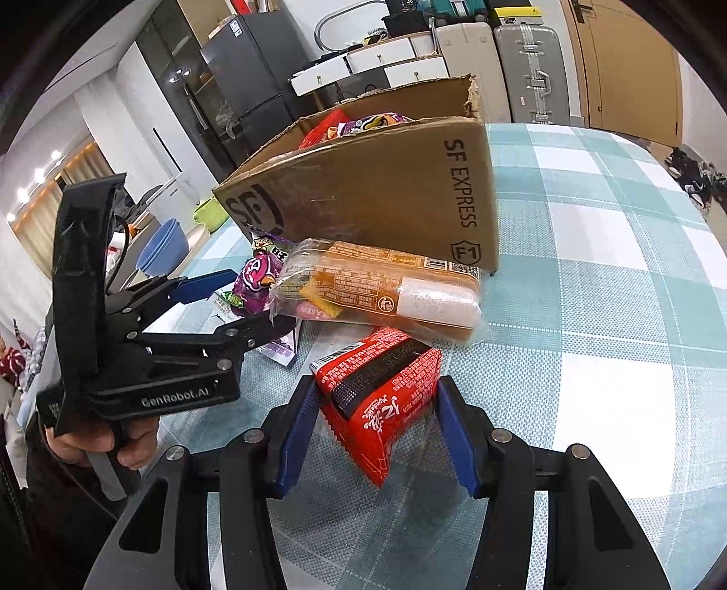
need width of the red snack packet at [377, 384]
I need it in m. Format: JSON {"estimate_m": 0.050}
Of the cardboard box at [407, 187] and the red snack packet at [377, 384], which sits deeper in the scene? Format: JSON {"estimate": "cardboard box"}
